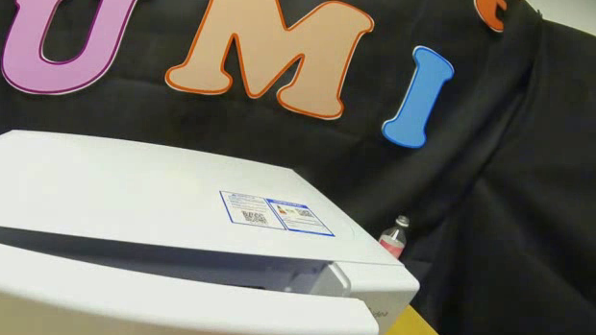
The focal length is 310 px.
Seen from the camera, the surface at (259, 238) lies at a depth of 7.1 in.
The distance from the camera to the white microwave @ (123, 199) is 6.8 in.
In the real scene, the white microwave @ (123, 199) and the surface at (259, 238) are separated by 3.6 in, point to point.
